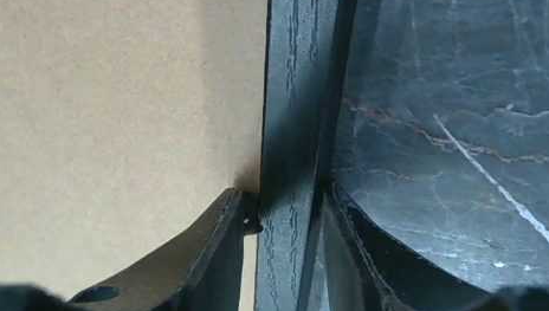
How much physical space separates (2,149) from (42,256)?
2.14 inches

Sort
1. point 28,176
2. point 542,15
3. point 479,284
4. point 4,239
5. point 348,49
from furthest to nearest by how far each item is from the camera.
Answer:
point 4,239 → point 28,176 → point 479,284 → point 348,49 → point 542,15

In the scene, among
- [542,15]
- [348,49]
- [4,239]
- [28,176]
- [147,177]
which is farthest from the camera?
[4,239]

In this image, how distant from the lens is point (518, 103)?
0.366 feet

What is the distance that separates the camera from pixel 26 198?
0.211 meters

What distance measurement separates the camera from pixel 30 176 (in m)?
0.202

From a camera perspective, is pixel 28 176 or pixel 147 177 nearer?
pixel 147 177

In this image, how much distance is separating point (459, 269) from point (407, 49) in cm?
7.1

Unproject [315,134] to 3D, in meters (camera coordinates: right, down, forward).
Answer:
(0.011, -0.006, 0.134)

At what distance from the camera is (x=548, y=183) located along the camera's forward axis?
12.1 cm

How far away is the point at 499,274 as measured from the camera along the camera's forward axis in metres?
0.144

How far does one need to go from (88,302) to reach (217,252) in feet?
0.095

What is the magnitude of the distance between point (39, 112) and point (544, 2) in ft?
0.516

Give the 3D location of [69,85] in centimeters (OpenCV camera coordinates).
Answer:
(-6.6, -2.3, 16.5)

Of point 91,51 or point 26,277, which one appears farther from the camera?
point 26,277

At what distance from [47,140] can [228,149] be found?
0.245ft

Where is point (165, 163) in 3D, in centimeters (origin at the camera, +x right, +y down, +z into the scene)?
(-3.6, 0.3, 16.8)

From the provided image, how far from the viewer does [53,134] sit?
0.182 meters

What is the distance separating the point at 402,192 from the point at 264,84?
1.88 inches

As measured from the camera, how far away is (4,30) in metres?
0.162

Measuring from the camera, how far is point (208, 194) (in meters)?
0.167

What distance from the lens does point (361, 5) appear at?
11.2 centimetres

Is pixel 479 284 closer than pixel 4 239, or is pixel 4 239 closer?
pixel 479 284
